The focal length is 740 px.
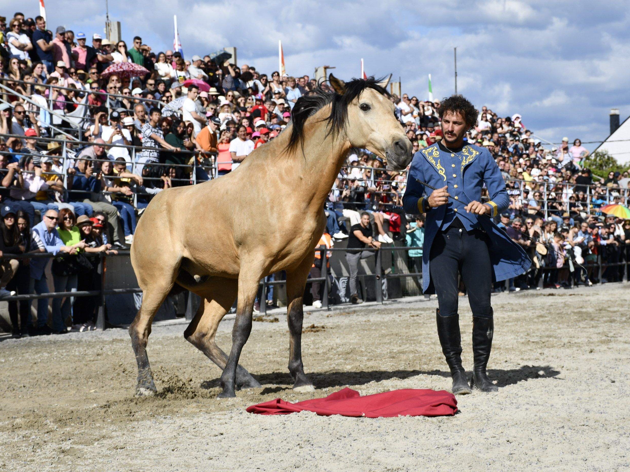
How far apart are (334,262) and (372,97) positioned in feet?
30.9

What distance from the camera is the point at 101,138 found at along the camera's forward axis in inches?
572

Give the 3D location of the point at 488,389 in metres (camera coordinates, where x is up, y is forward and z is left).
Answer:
(-1.24, 5.93, -1.40)

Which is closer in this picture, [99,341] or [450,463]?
[450,463]

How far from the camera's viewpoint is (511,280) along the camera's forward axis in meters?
19.7

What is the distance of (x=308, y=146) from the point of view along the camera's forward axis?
6.08m

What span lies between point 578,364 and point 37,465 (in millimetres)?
5157

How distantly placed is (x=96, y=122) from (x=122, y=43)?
179 inches

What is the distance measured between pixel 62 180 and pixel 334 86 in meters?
8.37

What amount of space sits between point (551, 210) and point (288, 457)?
21140 millimetres

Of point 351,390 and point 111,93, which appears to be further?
point 111,93

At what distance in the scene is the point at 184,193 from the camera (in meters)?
6.79

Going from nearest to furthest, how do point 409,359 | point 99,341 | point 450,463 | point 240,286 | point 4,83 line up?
1. point 450,463
2. point 240,286
3. point 409,359
4. point 99,341
5. point 4,83

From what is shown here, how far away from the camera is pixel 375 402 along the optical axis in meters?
5.32

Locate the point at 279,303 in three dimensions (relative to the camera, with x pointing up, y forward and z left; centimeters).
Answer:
(-134, 1474, 70)

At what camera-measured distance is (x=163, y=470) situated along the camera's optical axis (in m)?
3.95

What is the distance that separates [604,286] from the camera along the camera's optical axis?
2119 cm

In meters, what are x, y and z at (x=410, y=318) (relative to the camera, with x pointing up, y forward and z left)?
(-1.42, 12.65, -1.64)

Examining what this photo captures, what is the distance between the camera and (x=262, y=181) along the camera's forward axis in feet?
20.1

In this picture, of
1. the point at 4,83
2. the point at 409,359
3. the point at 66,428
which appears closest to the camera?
the point at 66,428

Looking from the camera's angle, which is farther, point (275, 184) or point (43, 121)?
point (43, 121)

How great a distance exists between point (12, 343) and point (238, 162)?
609 centimetres

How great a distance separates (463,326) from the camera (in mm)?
11085
